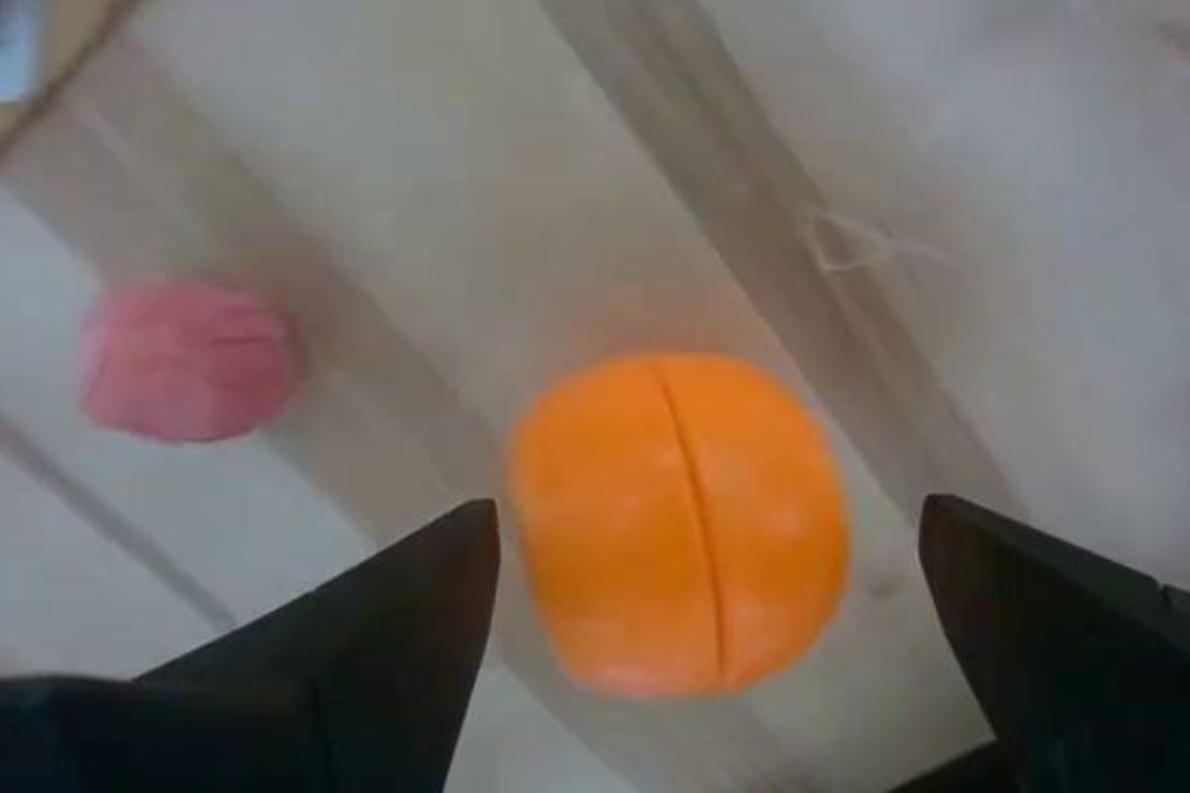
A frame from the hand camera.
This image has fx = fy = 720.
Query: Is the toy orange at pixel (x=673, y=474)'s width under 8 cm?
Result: Yes
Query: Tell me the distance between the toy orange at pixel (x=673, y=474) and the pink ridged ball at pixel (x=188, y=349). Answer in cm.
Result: Around 7.8 cm.
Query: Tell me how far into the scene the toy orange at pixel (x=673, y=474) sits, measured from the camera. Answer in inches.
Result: 3.7 in.
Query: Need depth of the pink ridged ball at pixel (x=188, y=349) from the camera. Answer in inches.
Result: It's about 4.3 in away.
